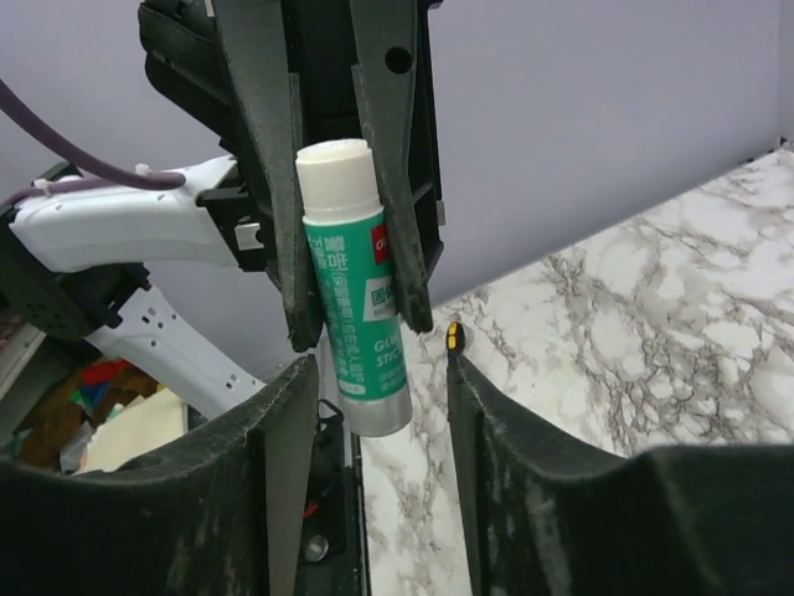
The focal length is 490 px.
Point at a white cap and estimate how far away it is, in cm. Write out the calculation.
Position in the image: (338, 179)
Endpoints: (331, 141), (344, 220)
Size in the image = sqrt((344 - 331)**2 + (220 - 141)**2) = 80 px
Real size ~ 1.7 cm
Depth = focal length * real size / size in the image = 490 * 1.7 / 80 = 10.4 cm
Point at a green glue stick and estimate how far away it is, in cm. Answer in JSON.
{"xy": [343, 220], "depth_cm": 10.4}
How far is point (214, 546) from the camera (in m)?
0.069
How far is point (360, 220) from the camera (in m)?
0.104
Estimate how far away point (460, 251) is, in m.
0.785
